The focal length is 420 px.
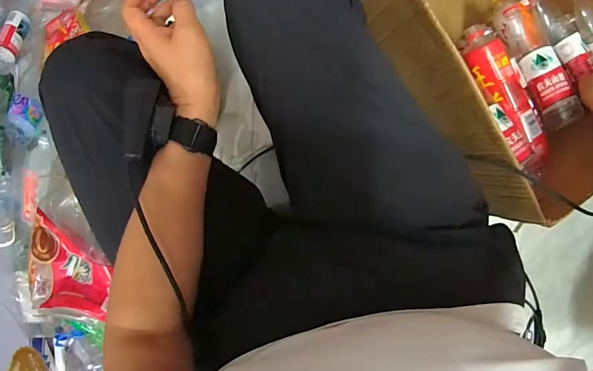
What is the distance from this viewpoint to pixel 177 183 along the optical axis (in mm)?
343

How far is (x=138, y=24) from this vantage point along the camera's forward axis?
0.34 meters

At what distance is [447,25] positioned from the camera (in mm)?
743

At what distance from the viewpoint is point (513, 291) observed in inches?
14.03

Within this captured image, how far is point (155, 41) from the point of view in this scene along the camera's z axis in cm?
33.7

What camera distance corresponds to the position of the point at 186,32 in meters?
0.34

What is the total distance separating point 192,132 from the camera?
34.8cm

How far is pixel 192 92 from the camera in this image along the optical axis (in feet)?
1.12

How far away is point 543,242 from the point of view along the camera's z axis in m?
0.85

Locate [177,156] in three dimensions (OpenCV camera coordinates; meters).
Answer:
(-0.102, -0.021, 0.343)
